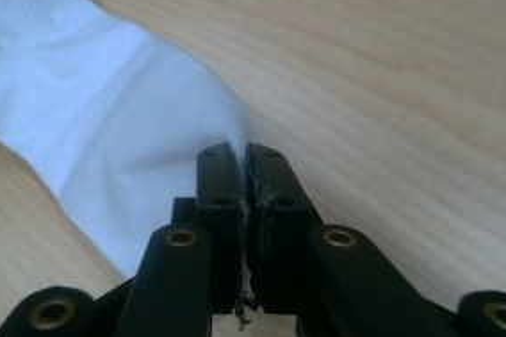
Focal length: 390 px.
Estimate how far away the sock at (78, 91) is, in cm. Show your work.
Actual span ≈ 8.7 cm
Opposite edges: (19, 154), (139, 27)
Apparent span = sqrt((139 - 19)^2 + (154 - 27)^2) = 175 px
Distance from the camera = focal length * actual span / apparent span = 390 * 8.7 / 175 = 19.4 cm
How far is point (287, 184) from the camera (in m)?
0.085
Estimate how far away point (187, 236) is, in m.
0.074
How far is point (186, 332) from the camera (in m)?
0.051
